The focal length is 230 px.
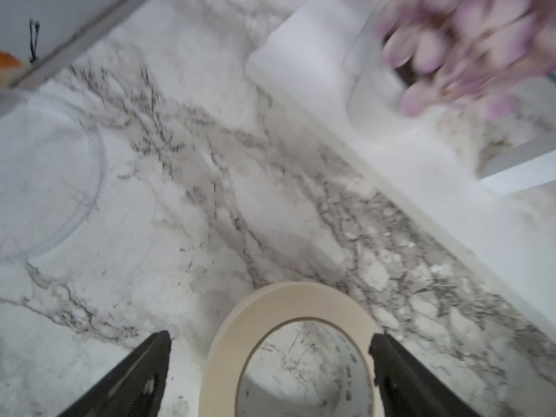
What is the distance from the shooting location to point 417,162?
0.212m

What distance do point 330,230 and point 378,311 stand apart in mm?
70

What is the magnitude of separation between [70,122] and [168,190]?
0.088m

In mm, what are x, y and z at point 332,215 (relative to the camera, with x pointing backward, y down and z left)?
(-199, 6, -45)

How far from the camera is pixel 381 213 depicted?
0.688 ft

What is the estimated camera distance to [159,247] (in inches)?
6.46

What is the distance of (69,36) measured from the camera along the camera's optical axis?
24.3cm

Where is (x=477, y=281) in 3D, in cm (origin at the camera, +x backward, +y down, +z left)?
(-21.4, 6.2, -17.7)

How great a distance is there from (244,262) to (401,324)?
0.437ft

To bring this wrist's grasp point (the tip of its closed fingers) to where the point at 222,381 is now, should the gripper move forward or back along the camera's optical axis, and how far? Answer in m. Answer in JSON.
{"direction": "forward", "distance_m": 0.028}

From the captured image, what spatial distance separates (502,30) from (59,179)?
268mm

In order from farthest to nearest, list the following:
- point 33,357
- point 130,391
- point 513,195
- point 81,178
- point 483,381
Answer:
point 513,195 → point 483,381 → point 81,178 → point 33,357 → point 130,391

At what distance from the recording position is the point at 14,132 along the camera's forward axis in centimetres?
16.2

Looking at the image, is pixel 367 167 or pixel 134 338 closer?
pixel 134 338

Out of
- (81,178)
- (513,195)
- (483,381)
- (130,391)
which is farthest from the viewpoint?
(513,195)

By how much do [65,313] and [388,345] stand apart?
7.28 inches

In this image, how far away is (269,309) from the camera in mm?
136

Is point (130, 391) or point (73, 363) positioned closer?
point (130, 391)

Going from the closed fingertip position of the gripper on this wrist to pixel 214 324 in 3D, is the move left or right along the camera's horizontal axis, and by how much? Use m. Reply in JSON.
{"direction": "left", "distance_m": 0.041}

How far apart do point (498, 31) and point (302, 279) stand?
0.166 metres

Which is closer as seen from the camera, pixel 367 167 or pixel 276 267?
pixel 276 267

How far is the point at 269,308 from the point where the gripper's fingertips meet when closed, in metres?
0.042

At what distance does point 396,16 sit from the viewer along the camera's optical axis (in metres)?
0.130

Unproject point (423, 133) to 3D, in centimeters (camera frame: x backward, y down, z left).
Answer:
(-22.1, -6.4, -13.4)

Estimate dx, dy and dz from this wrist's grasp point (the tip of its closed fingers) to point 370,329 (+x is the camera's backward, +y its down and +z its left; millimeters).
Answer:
(-51, 18, -60)

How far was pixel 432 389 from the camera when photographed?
0.210 feet

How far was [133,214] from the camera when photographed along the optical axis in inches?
6.53
